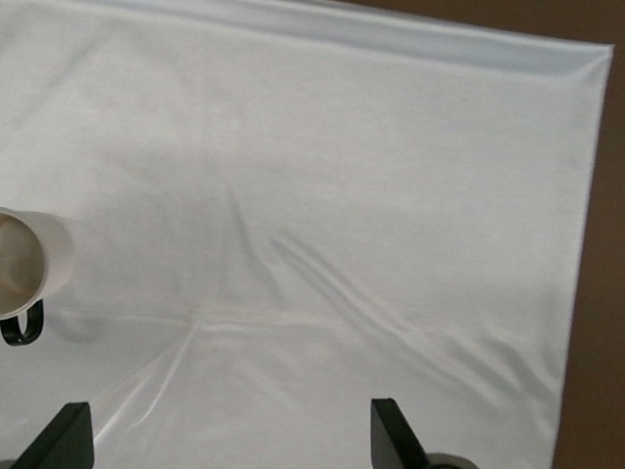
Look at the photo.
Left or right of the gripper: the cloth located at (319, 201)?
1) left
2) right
2) right
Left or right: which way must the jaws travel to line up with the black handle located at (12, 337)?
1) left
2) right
1) left
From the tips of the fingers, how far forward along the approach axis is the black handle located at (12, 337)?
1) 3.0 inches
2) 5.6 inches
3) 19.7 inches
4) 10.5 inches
4) 10.5 inches
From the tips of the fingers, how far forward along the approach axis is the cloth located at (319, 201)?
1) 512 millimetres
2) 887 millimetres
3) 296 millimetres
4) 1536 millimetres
3) 296 millimetres
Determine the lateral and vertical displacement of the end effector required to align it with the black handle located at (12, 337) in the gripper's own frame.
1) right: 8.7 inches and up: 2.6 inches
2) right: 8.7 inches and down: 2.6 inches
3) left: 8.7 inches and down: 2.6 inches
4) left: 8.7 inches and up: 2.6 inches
3) left: 8.7 inches and down: 2.6 inches
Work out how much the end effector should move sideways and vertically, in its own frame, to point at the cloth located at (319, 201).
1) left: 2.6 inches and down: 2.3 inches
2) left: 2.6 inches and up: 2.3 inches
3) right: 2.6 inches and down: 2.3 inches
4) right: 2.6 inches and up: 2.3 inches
4) right: 2.6 inches and up: 2.3 inches
